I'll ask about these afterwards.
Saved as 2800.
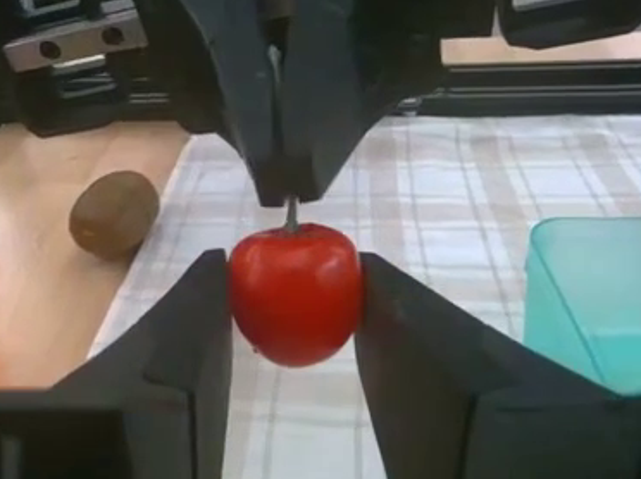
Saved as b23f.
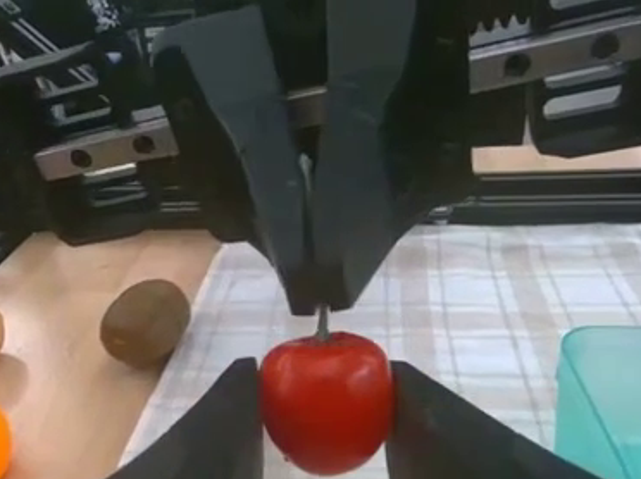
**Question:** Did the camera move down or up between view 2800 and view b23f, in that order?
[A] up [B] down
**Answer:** A

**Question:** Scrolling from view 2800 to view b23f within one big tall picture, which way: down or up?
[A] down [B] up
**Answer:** B

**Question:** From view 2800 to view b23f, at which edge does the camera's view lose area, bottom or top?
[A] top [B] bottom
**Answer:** B

